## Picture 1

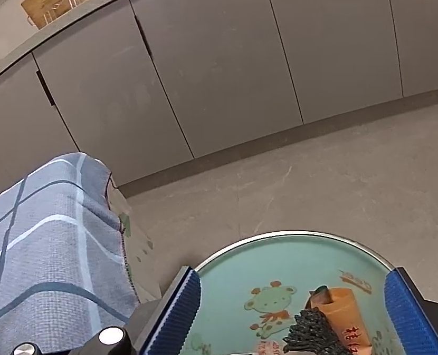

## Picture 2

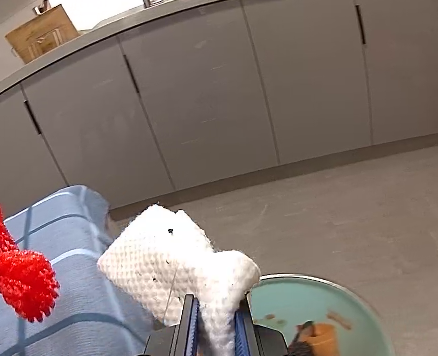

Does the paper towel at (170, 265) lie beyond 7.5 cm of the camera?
Yes
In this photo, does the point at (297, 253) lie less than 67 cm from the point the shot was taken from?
No
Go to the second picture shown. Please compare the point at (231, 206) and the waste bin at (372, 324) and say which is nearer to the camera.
That's the waste bin at (372, 324).
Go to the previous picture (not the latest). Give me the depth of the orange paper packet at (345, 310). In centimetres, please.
The orange paper packet at (345, 310) sits about 28.5 cm away.
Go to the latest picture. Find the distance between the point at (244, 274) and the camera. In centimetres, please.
About 10.9 cm.
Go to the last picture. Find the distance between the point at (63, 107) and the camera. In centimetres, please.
That's 106.3 cm.
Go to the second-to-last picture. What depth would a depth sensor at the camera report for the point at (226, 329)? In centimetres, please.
Around 33.1 cm.
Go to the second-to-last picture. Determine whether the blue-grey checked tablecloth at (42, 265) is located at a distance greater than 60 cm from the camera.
No
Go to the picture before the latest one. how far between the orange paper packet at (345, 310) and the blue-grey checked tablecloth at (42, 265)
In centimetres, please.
That's roughly 28.2 cm.
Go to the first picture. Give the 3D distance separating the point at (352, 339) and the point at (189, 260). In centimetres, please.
Roughly 68.7 cm.
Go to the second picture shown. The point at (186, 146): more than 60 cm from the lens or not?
Yes
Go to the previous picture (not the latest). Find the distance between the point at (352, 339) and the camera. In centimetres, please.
About 28.0 cm.
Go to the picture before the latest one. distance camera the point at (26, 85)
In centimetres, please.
Its depth is about 107.3 cm.
